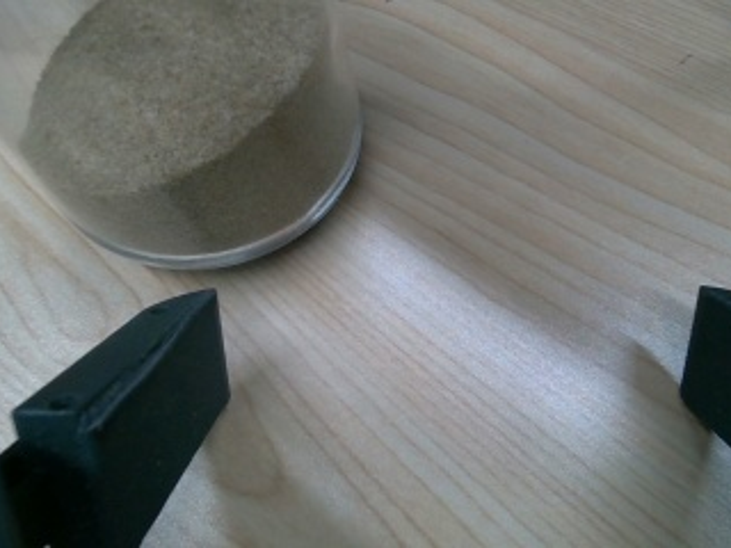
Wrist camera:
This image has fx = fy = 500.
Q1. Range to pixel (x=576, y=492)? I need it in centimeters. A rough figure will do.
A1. 15 centimeters

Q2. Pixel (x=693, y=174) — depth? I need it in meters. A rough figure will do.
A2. 0.20 meters

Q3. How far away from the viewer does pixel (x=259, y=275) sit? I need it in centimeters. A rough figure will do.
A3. 20 centimeters

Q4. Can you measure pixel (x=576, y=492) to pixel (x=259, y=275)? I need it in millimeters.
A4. 134 millimeters

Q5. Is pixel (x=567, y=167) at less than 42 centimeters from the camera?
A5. yes

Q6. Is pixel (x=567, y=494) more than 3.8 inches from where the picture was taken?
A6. yes

